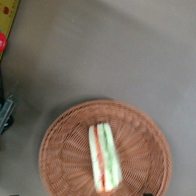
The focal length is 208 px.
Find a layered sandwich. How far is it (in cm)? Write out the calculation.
Pixel: (104, 157)
Edges: (91, 159), (118, 155)
Size in pixels = sqrt((118 - 91)^2 + (159 - 155)^2) = 27 px
Physical size ≈ 5.6 cm
Distance from the camera = focal length * physical size / size in pixels = 208 * 5.6 / 27 = 43.1 cm
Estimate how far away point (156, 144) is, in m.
0.445
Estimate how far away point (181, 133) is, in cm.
48.3
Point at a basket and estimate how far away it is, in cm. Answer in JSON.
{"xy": [65, 180], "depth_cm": 51.1}
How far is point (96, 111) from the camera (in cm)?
44.9
